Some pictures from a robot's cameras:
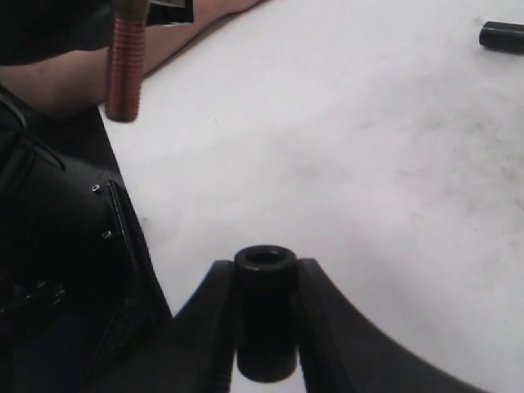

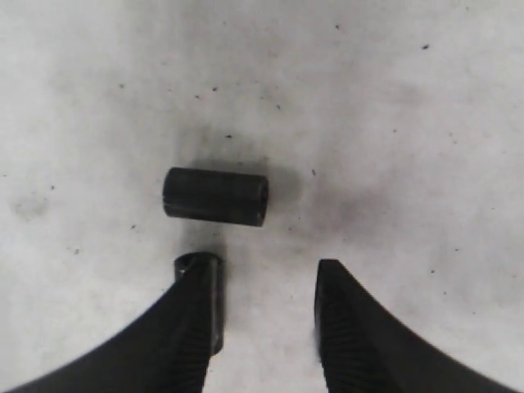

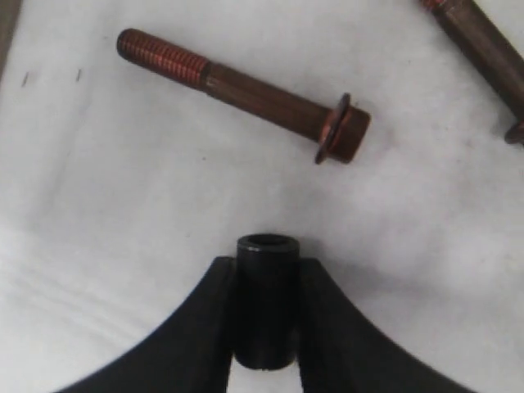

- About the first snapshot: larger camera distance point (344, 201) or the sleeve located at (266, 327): point (344, 201)
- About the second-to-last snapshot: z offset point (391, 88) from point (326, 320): 3.2 centimetres
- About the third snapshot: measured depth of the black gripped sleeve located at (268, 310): 10.4 centimetres
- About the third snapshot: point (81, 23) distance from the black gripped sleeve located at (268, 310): 9.9 centimetres
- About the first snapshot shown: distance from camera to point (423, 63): 33.1 centimetres
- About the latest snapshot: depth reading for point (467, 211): 11.6 centimetres
